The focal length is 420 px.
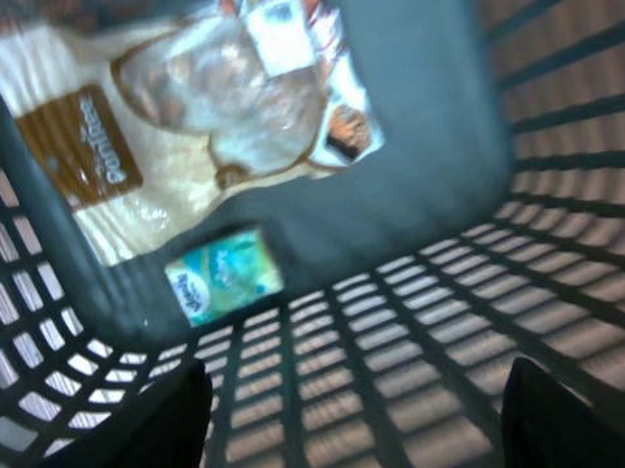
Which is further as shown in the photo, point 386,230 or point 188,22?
point 386,230

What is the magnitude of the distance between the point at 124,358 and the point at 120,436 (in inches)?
11.65

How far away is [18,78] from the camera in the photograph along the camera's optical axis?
0.901 feet

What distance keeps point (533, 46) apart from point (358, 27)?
127 millimetres

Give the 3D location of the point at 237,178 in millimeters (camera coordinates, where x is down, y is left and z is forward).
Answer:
(-38, 51, 298)

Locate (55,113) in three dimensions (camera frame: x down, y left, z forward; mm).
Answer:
(-76, 163, 277)

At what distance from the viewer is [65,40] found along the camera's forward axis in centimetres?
27.5

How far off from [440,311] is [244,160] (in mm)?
164

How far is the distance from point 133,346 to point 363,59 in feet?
0.948

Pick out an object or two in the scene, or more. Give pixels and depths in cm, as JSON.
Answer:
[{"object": "tan snack bag", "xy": [167, 117], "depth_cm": 28.3}, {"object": "teal pack", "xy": [225, 276], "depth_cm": 31.3}]

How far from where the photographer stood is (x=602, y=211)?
25.5 cm

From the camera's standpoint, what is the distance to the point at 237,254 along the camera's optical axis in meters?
0.312

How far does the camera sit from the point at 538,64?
272 mm

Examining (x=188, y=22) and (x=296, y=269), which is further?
(x=296, y=269)

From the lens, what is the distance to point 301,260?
342mm

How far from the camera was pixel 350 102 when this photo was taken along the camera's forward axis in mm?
310

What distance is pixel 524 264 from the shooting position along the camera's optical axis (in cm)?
25.8
